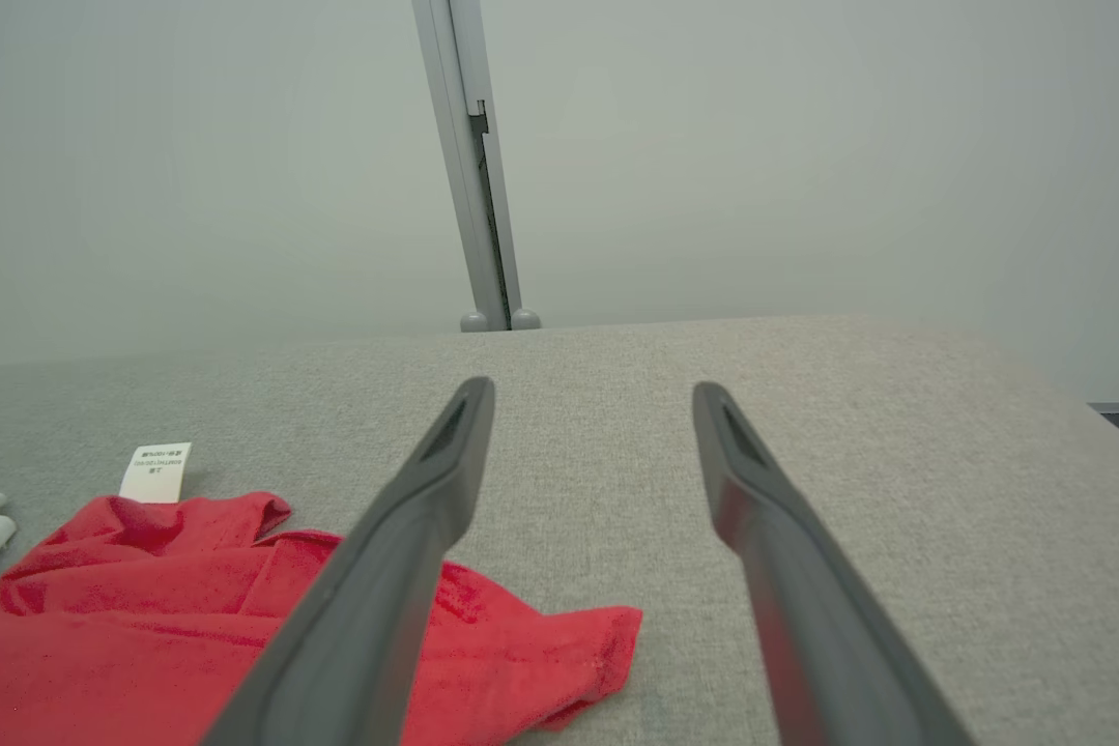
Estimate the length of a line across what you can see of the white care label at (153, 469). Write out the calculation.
Actual span: about 2.5 cm
Opposite edges: (130, 464), (181, 476)
Apparent span = sqrt((181 - 130)^2 + (476 - 464)^2) = 52 px
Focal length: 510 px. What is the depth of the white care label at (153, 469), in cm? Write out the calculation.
Distance from the camera = focal length * actual span / apparent span = 510 * 2.5 / 52 = 24.5 cm
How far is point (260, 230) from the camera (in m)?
0.625
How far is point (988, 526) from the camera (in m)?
0.213
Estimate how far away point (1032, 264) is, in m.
0.624
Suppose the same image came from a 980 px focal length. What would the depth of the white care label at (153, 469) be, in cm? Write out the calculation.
Distance from the camera = focal length * actual span / apparent span = 980 * 2.5 / 52 = 47.1 cm
